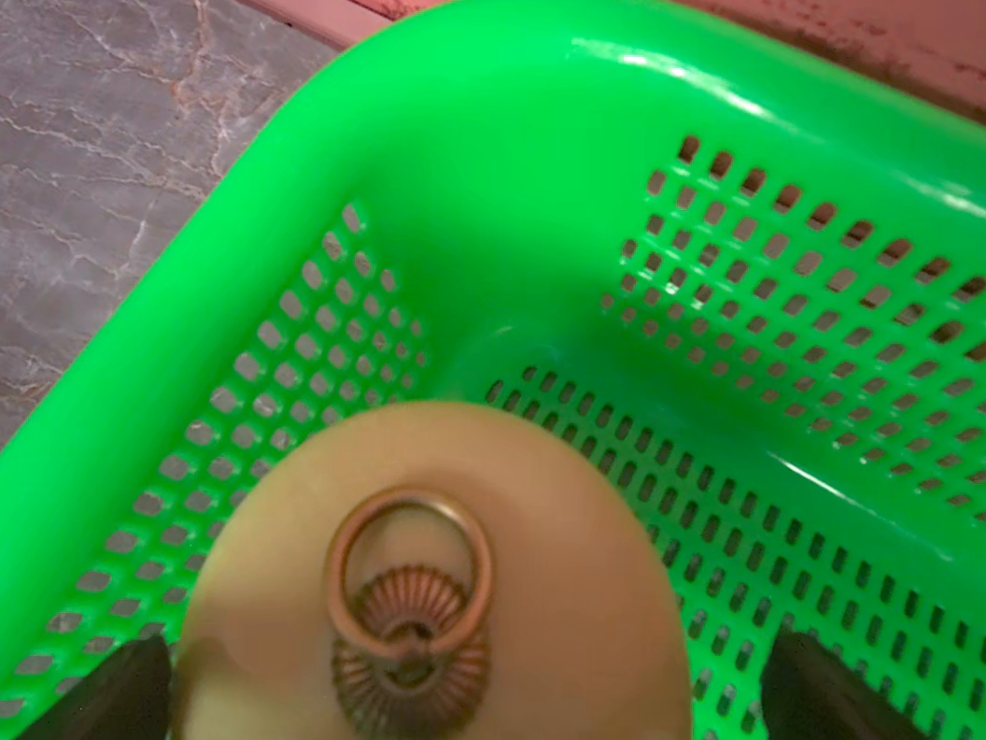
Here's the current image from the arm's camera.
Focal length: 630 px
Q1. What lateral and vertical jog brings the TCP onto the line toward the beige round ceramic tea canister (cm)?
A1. 0.4 centimeters to the left, 1.1 centimeters up

